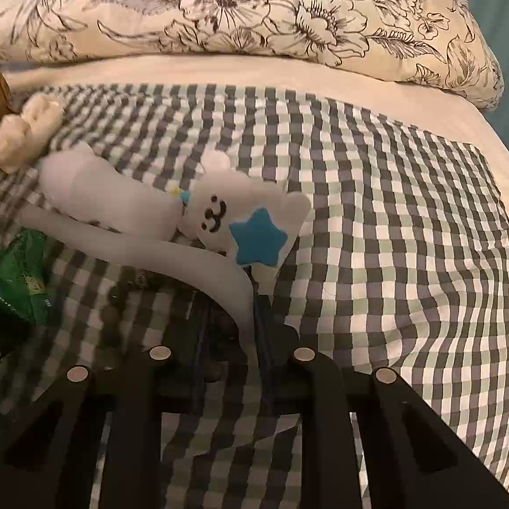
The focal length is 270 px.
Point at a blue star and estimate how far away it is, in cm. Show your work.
Location: (259, 240)
Edges: (254, 212), (265, 264)
Span in the image = √((265 − 254)² + (264 − 212)²) = 53 px
Physical span ≈ 2.6 cm
Depth = focal length × physical span ÷ span in the image = 270 × 2.6 ÷ 53 = 13.2 cm
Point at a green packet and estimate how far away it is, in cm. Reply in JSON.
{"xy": [9, 286], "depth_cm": 10.4}
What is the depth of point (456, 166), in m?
0.187
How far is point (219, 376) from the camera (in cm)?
12.1
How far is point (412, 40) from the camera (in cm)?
23.9
